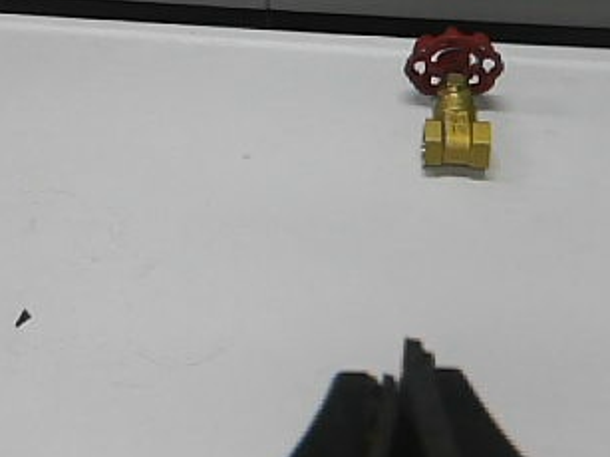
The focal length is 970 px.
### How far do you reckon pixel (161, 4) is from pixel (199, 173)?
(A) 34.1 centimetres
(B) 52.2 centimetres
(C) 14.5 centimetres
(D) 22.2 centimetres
C

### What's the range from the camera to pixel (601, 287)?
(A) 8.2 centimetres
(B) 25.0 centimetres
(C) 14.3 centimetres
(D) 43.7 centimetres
D

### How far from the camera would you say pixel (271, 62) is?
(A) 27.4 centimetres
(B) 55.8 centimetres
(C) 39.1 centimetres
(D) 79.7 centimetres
B

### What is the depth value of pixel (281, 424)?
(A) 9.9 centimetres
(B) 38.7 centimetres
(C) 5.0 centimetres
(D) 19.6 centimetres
B

